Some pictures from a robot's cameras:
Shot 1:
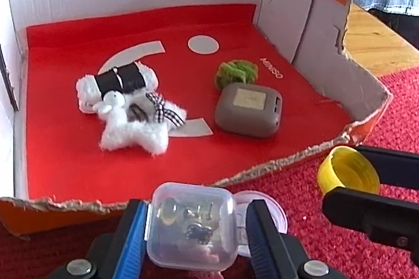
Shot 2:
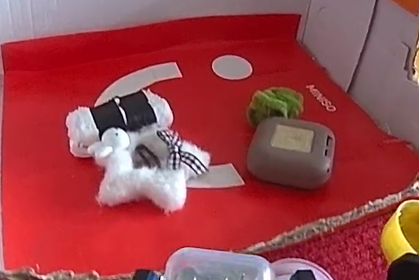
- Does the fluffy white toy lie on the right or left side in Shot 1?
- Left
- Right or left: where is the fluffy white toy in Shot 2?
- Left
